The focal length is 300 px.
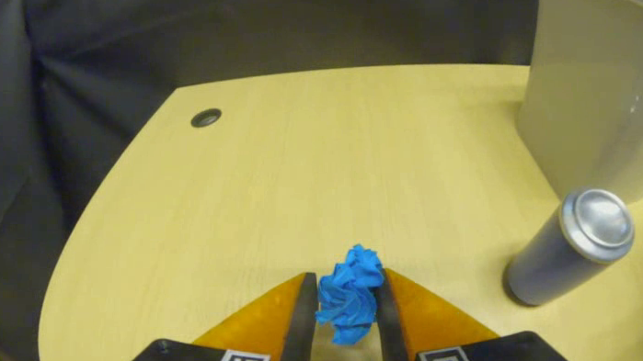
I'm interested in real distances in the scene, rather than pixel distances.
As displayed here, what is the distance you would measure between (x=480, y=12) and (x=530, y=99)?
0.236 metres

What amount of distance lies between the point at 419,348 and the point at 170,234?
296 millimetres

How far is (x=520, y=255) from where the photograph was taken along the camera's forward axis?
20.2cm

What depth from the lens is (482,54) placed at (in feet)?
1.525

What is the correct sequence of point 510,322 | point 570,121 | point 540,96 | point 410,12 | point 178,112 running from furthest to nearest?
point 178,112 > point 410,12 > point 540,96 > point 570,121 > point 510,322

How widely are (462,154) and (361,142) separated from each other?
0.131 m

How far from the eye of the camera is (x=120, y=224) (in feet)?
1.010

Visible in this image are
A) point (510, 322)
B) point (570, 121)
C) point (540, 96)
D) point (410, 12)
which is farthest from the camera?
point (410, 12)

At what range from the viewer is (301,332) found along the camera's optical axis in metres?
0.093

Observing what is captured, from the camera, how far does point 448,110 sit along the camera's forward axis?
1.309 ft

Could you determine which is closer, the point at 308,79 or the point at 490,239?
the point at 490,239

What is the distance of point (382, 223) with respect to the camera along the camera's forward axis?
0.281 metres

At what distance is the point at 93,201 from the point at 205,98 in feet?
0.986

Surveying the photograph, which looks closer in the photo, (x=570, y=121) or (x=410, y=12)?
(x=570, y=121)

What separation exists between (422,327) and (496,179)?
27.3 cm

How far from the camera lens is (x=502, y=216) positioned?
0.262 meters

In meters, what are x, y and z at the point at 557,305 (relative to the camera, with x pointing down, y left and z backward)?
(0.139, -0.209, -0.179)

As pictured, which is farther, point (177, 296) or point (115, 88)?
point (115, 88)

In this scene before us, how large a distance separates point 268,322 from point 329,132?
32.6cm

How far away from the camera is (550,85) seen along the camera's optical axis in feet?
0.826

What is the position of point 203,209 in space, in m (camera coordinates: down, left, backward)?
(0.040, 0.134, -0.317)

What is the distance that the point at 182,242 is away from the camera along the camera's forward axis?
0.942ft

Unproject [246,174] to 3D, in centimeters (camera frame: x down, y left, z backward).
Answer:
(-0.8, 9.2, -35.2)
